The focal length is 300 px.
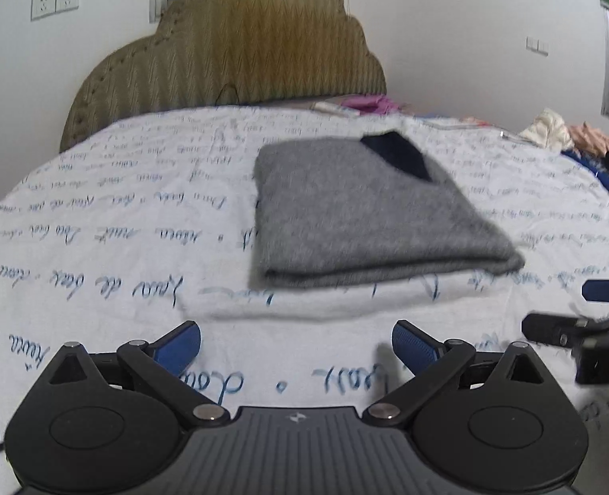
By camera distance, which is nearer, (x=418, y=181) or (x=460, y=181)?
(x=418, y=181)

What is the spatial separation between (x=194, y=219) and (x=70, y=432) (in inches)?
8.89

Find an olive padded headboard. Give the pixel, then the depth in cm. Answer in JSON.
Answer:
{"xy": [229, 54], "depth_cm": 100.9}

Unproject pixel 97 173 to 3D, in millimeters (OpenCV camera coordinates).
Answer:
(-301, -110, 353)

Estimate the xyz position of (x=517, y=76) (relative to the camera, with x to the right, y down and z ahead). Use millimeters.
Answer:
(1529, -1229, 1471)

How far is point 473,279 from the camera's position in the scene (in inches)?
7.54

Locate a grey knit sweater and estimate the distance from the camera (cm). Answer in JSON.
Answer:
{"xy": [364, 214], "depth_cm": 23.1}

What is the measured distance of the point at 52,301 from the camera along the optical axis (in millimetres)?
153

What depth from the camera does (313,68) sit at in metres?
1.427

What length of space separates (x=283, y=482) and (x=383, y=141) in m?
0.371

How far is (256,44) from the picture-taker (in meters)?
1.088

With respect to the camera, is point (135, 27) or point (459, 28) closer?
point (135, 27)

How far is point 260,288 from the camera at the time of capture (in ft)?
0.591

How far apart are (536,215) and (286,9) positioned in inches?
55.39

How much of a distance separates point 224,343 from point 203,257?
0.257 feet

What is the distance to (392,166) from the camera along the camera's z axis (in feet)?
1.032

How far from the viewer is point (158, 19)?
2.477ft

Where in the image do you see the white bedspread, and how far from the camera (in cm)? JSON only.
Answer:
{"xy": [113, 234], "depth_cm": 22.4}

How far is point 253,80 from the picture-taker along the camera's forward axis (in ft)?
3.846
